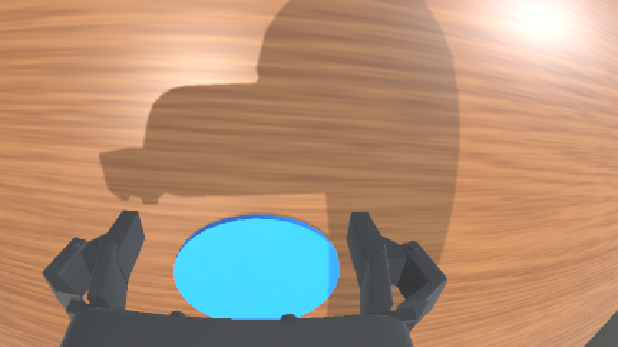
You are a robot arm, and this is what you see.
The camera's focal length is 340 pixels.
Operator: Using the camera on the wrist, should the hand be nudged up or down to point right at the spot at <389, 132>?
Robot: up
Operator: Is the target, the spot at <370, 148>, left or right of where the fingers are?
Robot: right
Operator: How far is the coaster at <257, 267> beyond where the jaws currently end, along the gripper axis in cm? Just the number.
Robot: 1.9
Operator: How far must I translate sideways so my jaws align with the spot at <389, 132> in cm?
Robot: right: 7.1
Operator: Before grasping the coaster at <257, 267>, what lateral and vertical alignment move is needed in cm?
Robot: right: 0.5; down: 4.8
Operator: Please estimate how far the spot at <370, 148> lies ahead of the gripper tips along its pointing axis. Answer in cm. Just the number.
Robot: 2.6
